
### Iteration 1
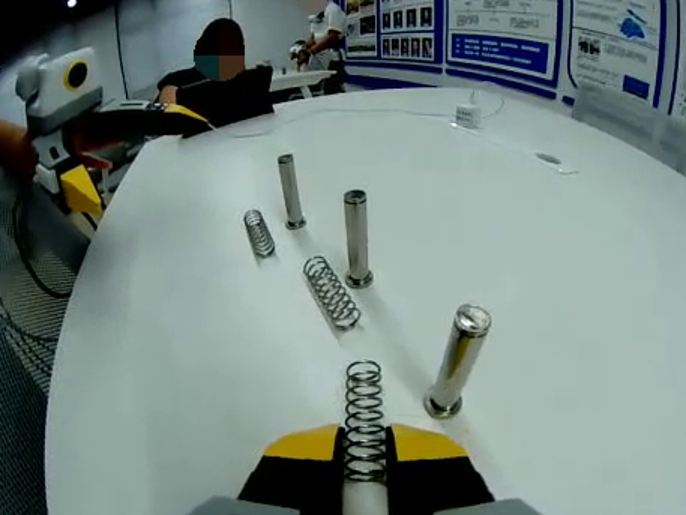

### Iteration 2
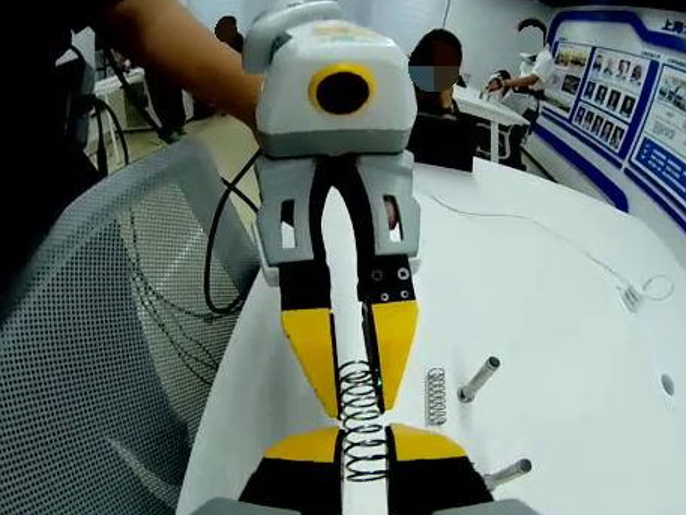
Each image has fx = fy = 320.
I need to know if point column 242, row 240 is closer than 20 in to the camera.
Yes.
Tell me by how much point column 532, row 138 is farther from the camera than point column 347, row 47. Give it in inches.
144.2
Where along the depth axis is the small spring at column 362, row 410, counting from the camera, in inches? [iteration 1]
4.9
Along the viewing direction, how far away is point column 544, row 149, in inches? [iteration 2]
134.6
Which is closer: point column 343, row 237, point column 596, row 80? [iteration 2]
point column 343, row 237
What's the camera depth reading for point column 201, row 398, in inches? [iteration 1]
5.3
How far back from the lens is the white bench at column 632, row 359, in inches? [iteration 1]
4.7
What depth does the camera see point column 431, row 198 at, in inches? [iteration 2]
21.5
